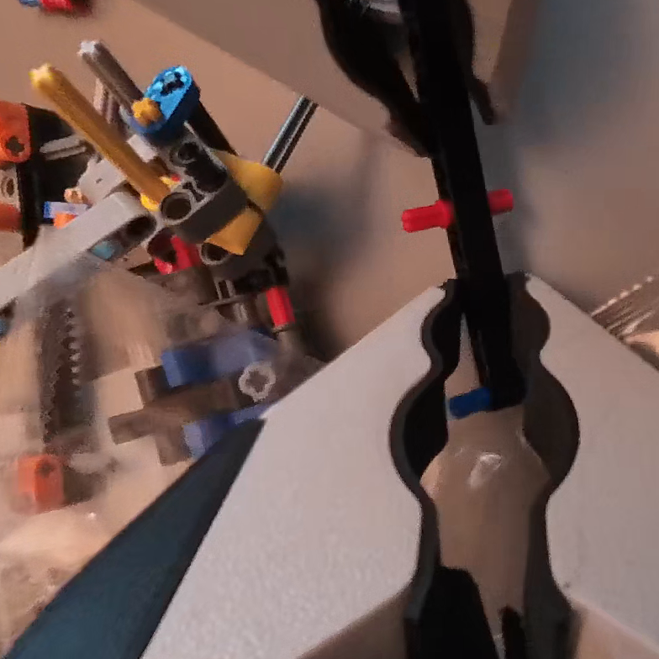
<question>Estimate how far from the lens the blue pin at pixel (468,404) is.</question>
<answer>about 14.3cm</answer>
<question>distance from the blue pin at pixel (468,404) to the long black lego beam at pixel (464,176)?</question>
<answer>about 4.8cm</answer>
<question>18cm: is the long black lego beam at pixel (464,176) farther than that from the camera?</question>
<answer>no</answer>
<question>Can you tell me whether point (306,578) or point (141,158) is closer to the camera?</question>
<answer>point (306,578)</answer>
